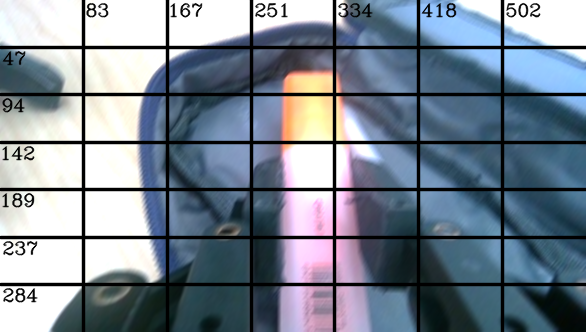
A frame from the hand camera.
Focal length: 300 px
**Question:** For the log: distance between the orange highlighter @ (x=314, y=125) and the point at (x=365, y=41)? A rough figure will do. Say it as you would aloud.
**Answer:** eighty millimetres

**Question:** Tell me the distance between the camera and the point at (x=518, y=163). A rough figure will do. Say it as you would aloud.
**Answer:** one hundred thirty millimetres

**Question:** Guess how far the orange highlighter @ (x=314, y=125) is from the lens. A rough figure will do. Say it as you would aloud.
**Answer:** one hundred eleven millimetres

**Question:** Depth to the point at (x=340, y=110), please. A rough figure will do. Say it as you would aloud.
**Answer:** one hundred twenty millimetres

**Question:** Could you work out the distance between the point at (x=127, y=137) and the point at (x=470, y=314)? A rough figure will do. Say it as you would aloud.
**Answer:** one hundred seventy millimetres

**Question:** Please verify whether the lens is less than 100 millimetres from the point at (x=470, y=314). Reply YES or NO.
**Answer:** YES

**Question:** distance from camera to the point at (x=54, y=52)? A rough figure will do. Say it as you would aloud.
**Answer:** two hundred three millimetres

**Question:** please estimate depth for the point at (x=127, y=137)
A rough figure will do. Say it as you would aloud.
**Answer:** one hundred sixty-three millimetres

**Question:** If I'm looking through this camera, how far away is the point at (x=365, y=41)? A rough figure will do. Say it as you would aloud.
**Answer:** one hundred sixty-three millimetres

